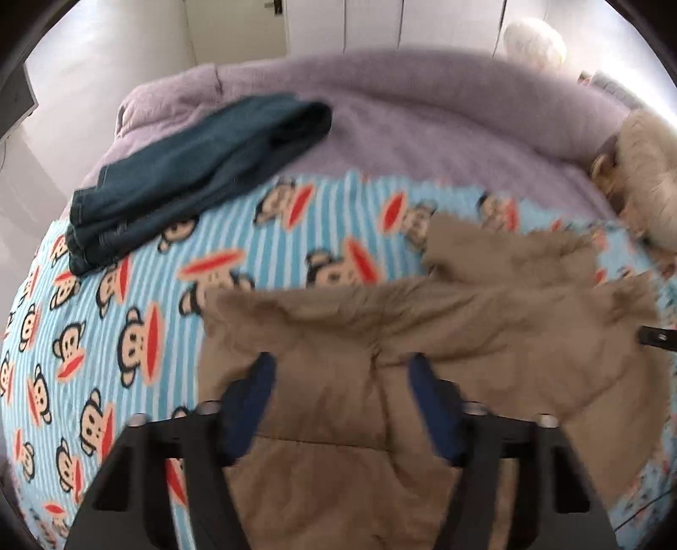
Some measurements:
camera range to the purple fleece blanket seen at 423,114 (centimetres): 42.6
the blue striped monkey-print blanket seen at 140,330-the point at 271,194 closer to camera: blue striped monkey-print blanket seen at 140,330
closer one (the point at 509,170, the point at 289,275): point at 289,275
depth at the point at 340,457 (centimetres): 14.3
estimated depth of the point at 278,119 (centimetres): 30.9
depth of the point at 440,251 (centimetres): 21.6
